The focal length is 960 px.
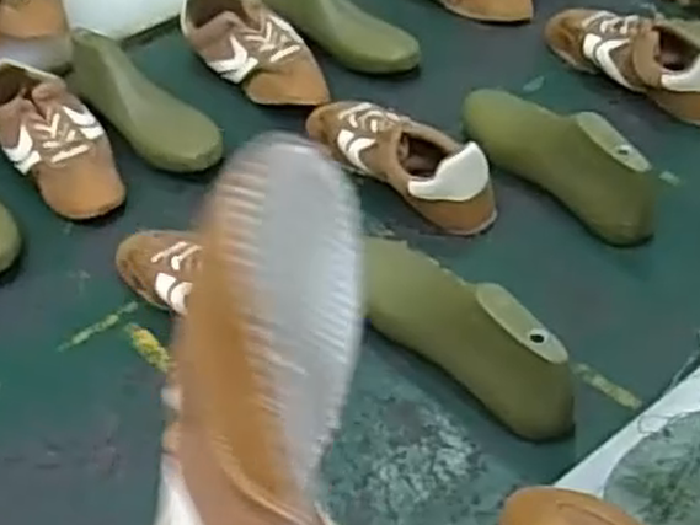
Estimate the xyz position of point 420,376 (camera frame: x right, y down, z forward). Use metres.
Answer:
(0.060, 0.097, 0.808)

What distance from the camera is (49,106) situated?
1.070 metres

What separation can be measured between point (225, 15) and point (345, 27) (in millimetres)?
146

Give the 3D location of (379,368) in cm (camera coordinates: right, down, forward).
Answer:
(2.5, 9.0, 81.1)

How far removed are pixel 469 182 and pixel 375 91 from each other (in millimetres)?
309

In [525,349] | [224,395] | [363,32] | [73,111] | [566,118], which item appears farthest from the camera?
[363,32]

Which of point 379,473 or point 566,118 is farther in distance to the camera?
point 566,118

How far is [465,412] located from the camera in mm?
784

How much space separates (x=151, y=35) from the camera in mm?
1280

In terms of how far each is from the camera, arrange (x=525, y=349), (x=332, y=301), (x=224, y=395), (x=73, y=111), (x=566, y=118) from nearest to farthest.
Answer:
(x=224, y=395), (x=332, y=301), (x=525, y=349), (x=566, y=118), (x=73, y=111)

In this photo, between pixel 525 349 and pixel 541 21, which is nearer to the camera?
pixel 525 349

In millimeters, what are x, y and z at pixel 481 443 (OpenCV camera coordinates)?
(106, 145, 761)

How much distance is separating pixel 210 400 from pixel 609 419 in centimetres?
58.0

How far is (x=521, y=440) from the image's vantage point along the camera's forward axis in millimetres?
757

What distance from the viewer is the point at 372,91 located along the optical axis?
120.1 cm

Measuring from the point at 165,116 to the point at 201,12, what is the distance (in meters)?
0.219

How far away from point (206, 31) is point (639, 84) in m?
0.521

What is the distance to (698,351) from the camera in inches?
32.02

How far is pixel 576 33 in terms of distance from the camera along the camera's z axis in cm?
115.6

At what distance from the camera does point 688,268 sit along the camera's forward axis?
0.903 metres

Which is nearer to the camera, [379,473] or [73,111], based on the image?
[379,473]

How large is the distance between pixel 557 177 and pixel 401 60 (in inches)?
11.40

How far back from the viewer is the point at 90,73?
1.144m
